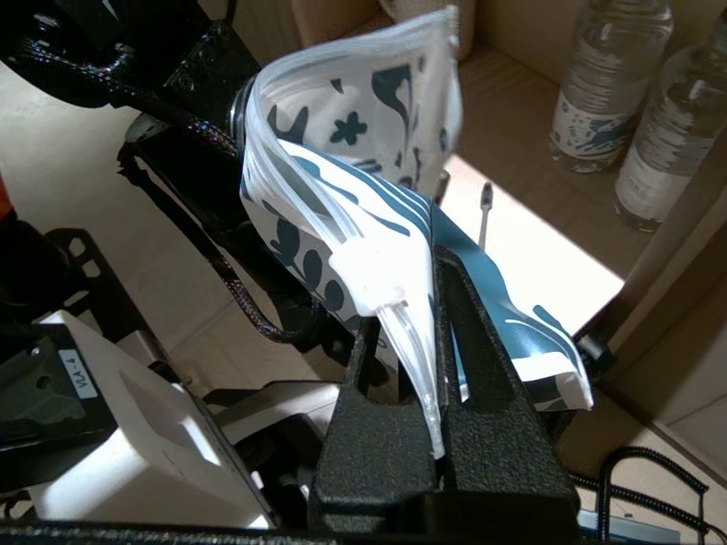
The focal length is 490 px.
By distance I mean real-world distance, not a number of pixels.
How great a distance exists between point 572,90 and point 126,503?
0.45 m

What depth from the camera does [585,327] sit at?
0.41m

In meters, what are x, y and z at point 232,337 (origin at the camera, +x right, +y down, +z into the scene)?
(-0.353, 0.173, 1.334)

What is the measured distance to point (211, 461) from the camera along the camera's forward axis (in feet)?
1.51

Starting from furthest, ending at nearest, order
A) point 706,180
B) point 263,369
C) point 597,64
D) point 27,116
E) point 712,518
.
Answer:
1. point 27,116
2. point 263,369
3. point 712,518
4. point 597,64
5. point 706,180

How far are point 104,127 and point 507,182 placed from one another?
1846 mm

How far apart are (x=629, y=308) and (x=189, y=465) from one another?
0.37m

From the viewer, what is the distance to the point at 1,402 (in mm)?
284

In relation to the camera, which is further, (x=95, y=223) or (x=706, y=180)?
(x=95, y=223)

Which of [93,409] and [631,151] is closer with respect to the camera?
[93,409]

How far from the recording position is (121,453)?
280 millimetres

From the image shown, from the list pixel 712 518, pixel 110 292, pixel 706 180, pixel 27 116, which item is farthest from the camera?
pixel 27 116

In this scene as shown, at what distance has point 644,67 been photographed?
14.55 inches

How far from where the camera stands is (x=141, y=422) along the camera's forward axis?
329mm

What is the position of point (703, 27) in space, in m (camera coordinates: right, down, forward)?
(0.259, -0.187, 0.364)

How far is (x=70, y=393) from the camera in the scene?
286mm

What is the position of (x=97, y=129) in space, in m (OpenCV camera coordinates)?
(-1.009, -0.543, 1.878)

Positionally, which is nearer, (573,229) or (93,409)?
(93,409)

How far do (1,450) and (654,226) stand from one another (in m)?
0.48

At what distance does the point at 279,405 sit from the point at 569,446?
62.0 centimetres

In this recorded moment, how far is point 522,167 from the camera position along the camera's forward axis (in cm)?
49.2

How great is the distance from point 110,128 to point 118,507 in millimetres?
1897

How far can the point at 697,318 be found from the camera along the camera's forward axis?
67.4 centimetres
